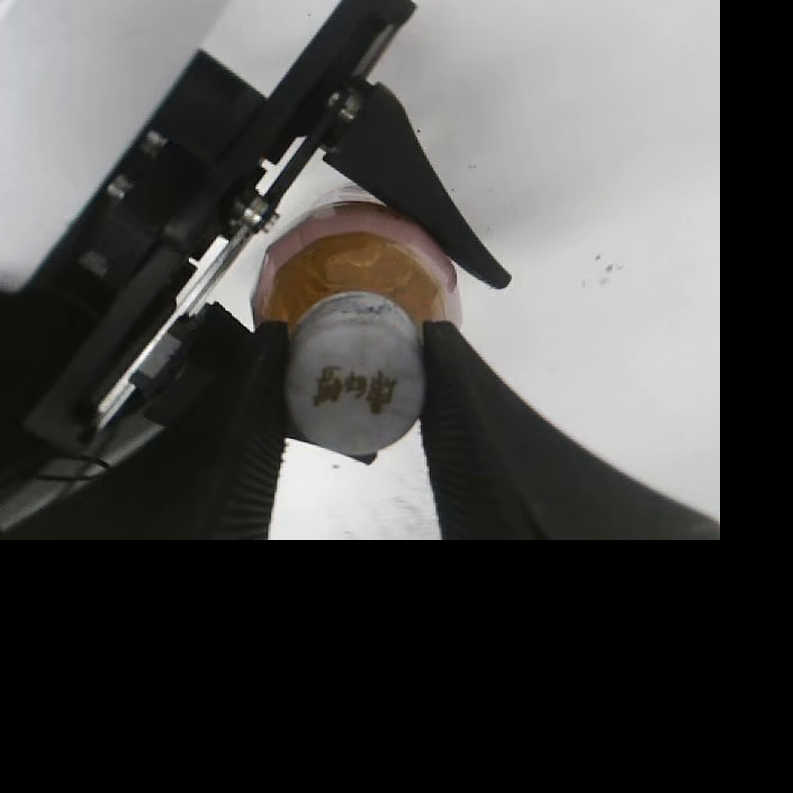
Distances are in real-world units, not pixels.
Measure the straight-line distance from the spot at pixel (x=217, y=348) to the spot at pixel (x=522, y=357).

0.229 meters.

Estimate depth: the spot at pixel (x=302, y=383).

0.105 meters.

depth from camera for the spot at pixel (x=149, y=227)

0.120 meters.

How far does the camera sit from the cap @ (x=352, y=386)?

0.105 meters.

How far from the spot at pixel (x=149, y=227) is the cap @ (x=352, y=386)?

0.056 meters.

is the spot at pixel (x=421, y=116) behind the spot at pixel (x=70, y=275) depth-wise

Yes.

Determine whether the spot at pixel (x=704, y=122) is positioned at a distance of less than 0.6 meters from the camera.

Yes.

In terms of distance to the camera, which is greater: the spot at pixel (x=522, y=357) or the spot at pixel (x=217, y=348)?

The spot at pixel (x=522, y=357).

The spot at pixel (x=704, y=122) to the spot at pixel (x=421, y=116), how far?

0.160 meters.

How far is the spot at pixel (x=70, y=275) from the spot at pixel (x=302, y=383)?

0.075 meters.

